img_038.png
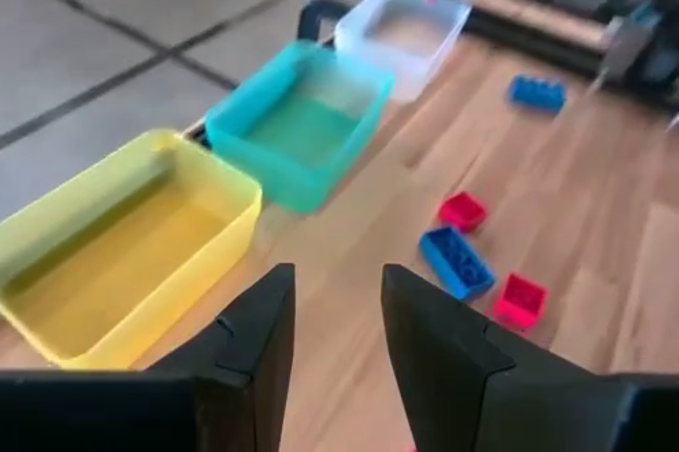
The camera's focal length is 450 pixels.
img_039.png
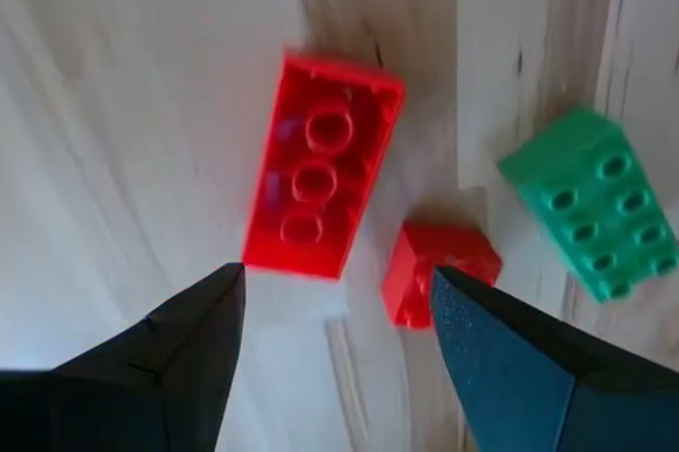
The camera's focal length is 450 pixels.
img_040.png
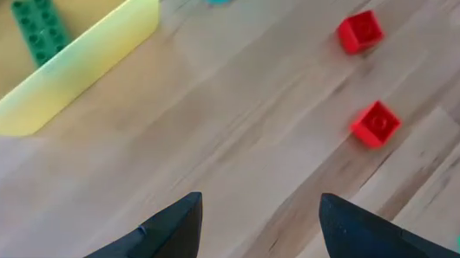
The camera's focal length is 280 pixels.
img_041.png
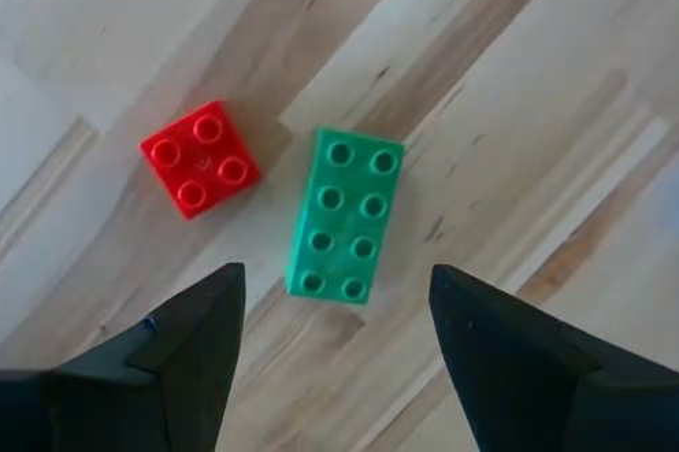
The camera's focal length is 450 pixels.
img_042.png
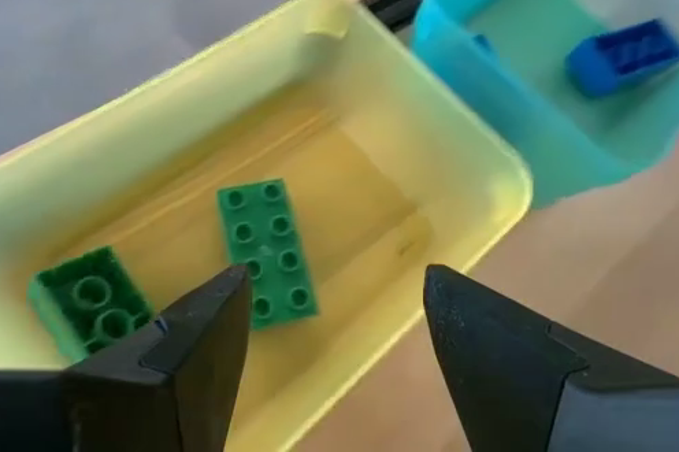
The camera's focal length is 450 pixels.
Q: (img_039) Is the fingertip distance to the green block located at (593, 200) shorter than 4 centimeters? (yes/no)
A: no
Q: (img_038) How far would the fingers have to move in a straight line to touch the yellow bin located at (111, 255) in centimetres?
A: The Euclidean distance from the gripper fingertips to the yellow bin located at (111, 255) is 31.4 centimeters.
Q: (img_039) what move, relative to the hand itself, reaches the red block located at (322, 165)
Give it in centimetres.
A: Getting the fingertips onto the red block located at (322, 165) requires moving 0.6 centimeters left, 2.5 centimeters up and 2.2 centimeters forward.
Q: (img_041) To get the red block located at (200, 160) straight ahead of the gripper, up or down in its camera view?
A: Judging by the wrist camera, the tool tip reaches alignment with the red block located at (200, 160) by moving up.
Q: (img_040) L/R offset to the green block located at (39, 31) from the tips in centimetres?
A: Measured sideways from the fingers, the position of the green block located at (39, 31) is 17.8 centimeters left.
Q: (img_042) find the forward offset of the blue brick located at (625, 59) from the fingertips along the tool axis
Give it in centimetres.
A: Along the gripper's pointing direction, the blue brick located at (625, 59) lies ahead of the fingertips by 18.2 centimeters.
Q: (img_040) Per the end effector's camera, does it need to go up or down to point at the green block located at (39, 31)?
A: For the jaws to point directly at the green block located at (39, 31), the camera frame direction is up.
